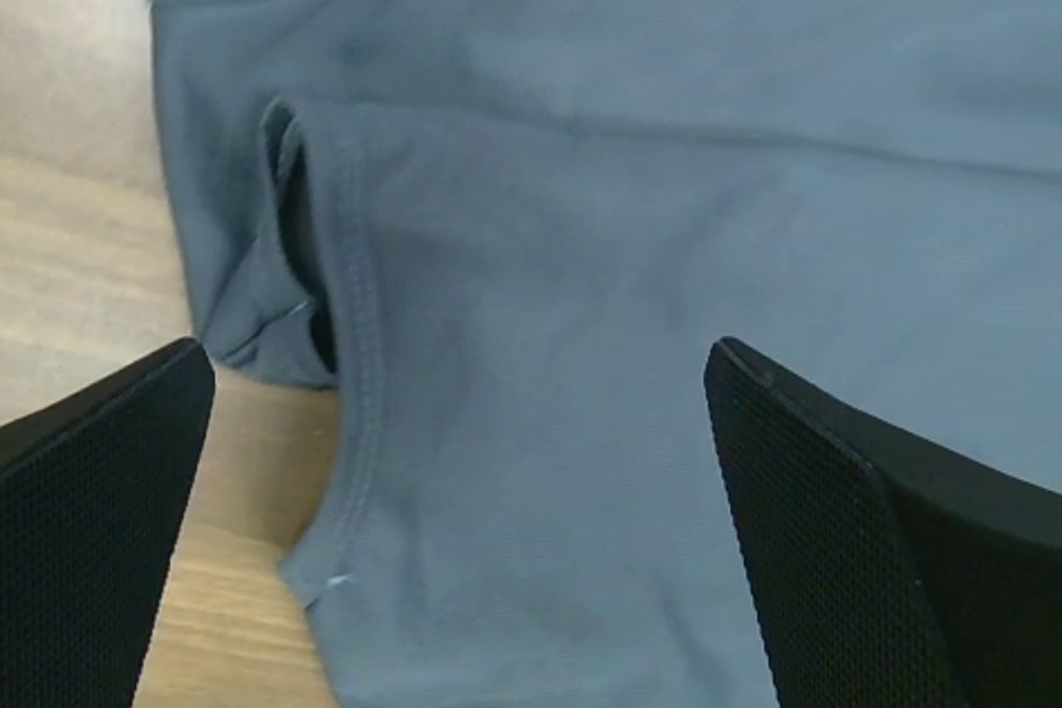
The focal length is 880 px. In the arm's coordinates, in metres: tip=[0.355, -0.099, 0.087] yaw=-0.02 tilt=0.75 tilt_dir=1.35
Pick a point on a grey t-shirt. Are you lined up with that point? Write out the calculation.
Grey t-shirt: at (576, 66)
Going straight down, the gripper lands at: (411, 286)
Error right in the image ≈ 0.042 m
Error up in the image ≈ 0.055 m
Image right, in the arm's axes = (cos(yaw), sin(yaw)) = (cos(-0.02), sin(-0.02)) = (1.000, -0.020)
Image up, in the arm's axes = (-sin(yaw), cos(yaw)) = (0.020, 1.000)
Move = error right × image right + error up × image up = 0.042 × (1.000, -0.020) + 0.055 × (0.020, 1.000) = (0.043, 0.054) m
Target = tip + move = (0.355, -0.099) + (0.043, 0.054) = (0.398, -0.045) m
Length of the move = √(0.043² + 0.054²) = 0.069 m
Lined up (within 0.02 m)? 0.069 ≥ 0.02, so no
